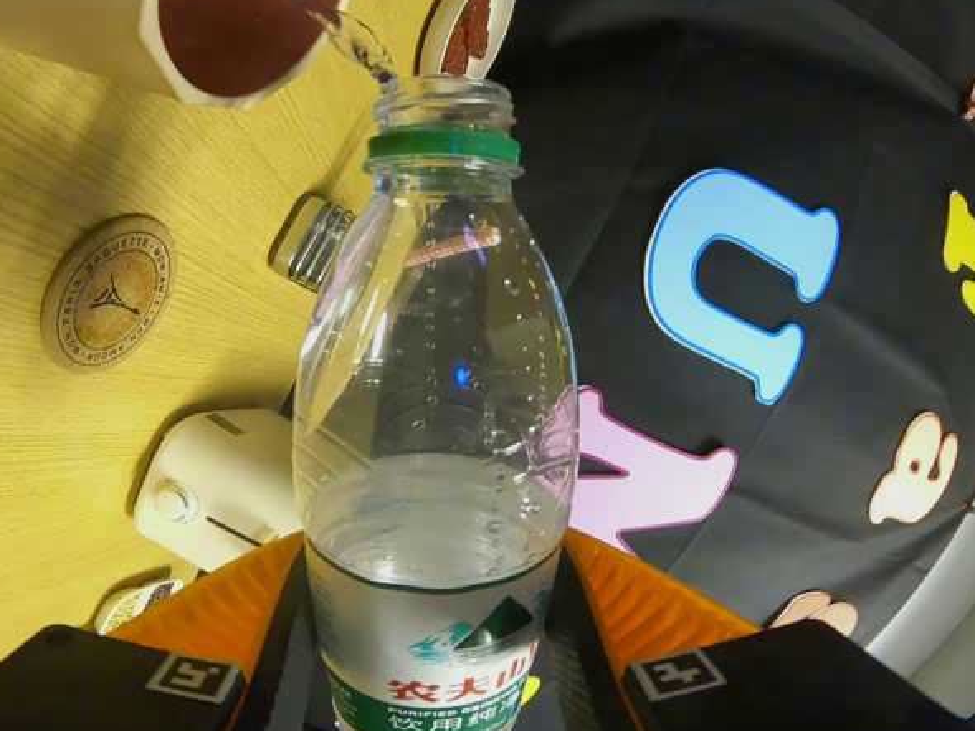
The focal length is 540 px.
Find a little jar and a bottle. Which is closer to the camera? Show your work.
Little jar: pixel (309, 242), depth ≈ 41.1 cm
Bottle: pixel (437, 402), depth ≈ 9.5 cm
Depths: 9.5 < 41.1
Answer: bottle
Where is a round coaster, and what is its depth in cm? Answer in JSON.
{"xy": [109, 293], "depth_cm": 24.3}
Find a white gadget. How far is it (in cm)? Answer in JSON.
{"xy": [218, 483], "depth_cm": 33.2}
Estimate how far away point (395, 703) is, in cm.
9.6
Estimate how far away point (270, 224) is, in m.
0.38
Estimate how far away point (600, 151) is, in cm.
71.4
